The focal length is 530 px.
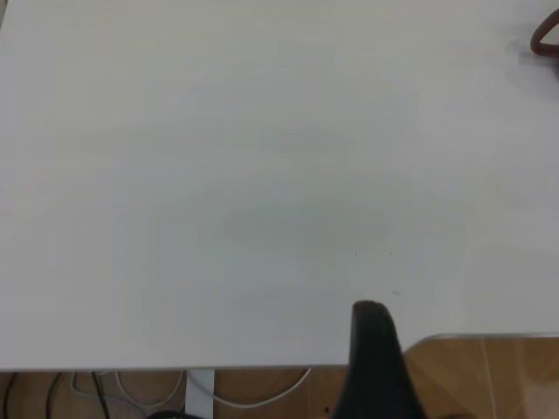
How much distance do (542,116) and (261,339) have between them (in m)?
0.360

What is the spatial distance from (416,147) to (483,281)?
0.477 ft

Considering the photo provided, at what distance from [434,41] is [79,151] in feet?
1.284

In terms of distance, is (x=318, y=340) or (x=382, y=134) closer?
(x=318, y=340)

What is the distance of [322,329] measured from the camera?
457 millimetres

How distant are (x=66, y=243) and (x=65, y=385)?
86.3 cm

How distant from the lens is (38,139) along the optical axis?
0.541 m

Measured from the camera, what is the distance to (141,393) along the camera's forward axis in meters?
1.207

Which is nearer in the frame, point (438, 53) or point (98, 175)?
point (98, 175)

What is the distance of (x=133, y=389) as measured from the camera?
3.976ft

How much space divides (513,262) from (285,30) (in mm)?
340

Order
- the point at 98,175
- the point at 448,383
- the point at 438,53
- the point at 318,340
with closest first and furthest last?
the point at 318,340 < the point at 98,175 < the point at 438,53 < the point at 448,383

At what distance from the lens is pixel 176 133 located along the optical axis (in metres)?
0.543

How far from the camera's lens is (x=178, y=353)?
1.488 feet

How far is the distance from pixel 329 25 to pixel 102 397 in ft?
3.196

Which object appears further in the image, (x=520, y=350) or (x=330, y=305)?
(x=520, y=350)

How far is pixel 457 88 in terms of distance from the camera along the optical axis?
0.562 meters

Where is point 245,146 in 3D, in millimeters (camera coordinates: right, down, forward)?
(-40, -70, 537)

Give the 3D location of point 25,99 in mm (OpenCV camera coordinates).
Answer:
(-270, -122, 562)

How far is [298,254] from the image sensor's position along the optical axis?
48.9 cm

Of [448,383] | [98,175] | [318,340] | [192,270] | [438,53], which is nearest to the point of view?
[318,340]

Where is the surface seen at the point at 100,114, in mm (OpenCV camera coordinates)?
(-190, -104, 553)

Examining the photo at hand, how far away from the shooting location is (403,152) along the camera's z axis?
0.532 metres
